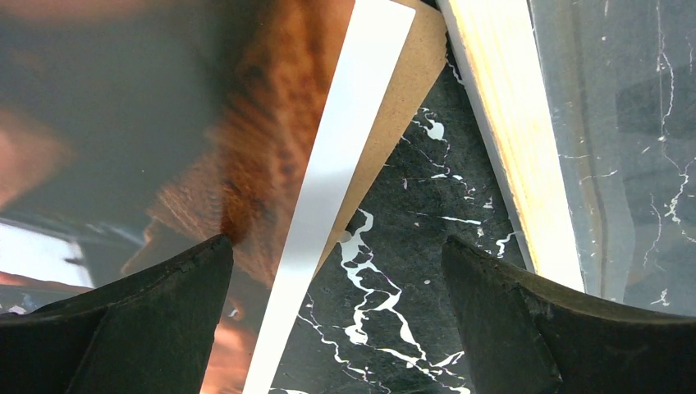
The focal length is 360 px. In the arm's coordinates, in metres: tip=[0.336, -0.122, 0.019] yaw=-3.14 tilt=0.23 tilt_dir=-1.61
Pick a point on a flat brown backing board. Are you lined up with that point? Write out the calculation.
Flat brown backing board: at (411, 91)
Where the gripper would land: (335, 241)
Gap right in the image ~ 0.023 m
Gap up in the image ~ 0.066 m
Image right, in the arm's axes = (cos(yaw), sin(yaw)) = (cos(-3.14), sin(-3.14)) = (-1.000, -0.002)
Image up, in the arm's axes = (-sin(yaw), cos(yaw)) = (0.002, -1.000)
Move = gap right * image right + gap up * image up = 0.023 * (-1.000, -0.002) + 0.066 * (0.002, -1.000) = (-0.023, -0.066) m
Goal = tip + move = (0.336, -0.122) + (-0.023, -0.066) = (0.313, -0.188) m
Distance to move = sqrt((-0.023)**2 + (-0.066)**2) = 0.070 m
Lined up (within 0.02 m)? 0.070 >= 0.02, so no
